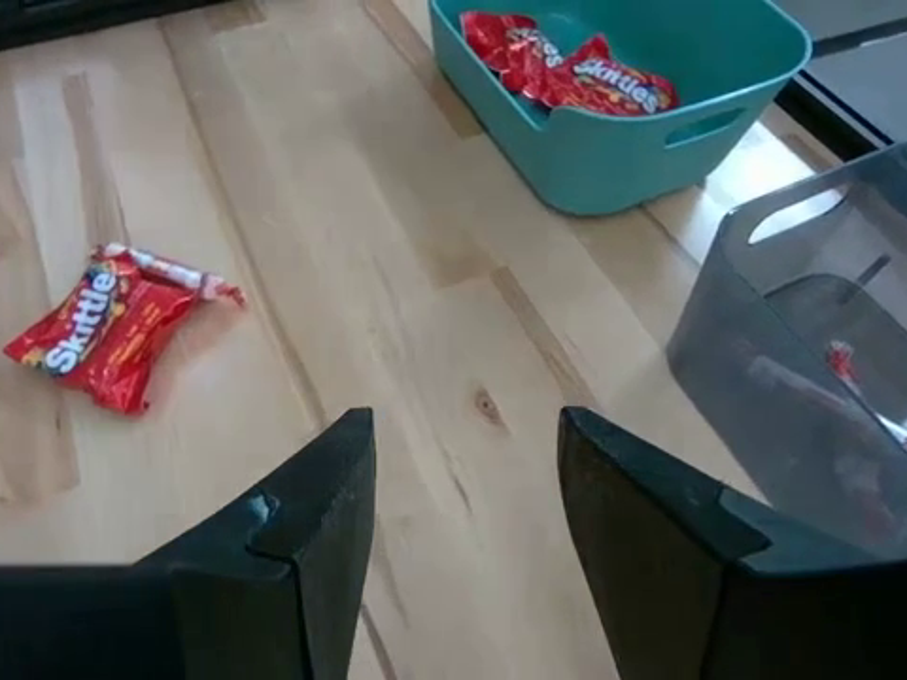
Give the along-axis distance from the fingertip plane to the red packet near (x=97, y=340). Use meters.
0.159

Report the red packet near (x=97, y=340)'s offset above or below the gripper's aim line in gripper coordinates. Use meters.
down: 0.042

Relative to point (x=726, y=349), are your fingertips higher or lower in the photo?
lower

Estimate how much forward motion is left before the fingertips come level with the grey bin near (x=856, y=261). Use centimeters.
21.0

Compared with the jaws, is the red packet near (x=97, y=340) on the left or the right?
left

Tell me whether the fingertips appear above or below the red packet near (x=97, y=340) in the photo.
below

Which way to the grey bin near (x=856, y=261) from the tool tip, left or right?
right

